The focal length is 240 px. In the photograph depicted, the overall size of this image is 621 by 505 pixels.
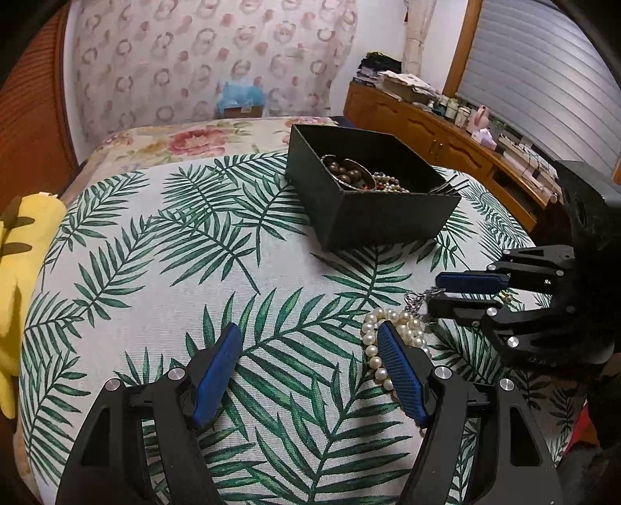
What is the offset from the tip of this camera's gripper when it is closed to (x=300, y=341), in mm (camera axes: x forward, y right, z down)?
(5, -6, 11)

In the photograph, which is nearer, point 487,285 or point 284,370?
point 284,370

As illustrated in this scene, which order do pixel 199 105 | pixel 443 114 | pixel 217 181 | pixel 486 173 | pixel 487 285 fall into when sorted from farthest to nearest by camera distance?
pixel 199 105, pixel 443 114, pixel 486 173, pixel 217 181, pixel 487 285

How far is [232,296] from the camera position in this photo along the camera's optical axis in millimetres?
147

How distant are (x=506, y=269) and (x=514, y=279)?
12 mm

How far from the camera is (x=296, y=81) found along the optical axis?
1.570 metres

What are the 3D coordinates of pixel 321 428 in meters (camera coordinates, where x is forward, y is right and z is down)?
(0.105, 0.006, 0.086)

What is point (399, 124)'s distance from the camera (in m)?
1.427

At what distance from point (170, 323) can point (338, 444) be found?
12.0 cm

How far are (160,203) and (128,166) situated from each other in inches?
32.03

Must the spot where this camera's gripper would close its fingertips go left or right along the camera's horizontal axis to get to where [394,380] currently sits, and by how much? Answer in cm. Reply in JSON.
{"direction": "right", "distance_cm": 3.7}

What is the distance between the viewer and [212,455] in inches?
3.33

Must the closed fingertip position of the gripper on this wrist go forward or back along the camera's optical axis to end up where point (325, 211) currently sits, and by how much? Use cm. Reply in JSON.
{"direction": "forward", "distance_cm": 3.7}

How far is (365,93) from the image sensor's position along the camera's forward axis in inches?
63.87

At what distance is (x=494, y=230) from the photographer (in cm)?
27.1

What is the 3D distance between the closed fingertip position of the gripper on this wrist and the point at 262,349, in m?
0.030

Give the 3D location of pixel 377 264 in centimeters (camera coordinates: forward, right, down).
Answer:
(18.6, 5.3, 0.0)

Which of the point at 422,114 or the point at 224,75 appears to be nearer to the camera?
the point at 422,114

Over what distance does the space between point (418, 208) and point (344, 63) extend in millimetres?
2233

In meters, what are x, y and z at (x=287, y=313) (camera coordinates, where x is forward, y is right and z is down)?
(0.146, -0.014, 0.030)

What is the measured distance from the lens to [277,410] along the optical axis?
0.354 ft

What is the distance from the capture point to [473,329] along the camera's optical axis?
159mm

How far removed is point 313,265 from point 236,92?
1.952 metres

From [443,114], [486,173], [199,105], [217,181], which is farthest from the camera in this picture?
[199,105]

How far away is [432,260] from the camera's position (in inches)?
7.93

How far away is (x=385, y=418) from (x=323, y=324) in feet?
0.229

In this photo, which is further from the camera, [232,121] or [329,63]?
[329,63]
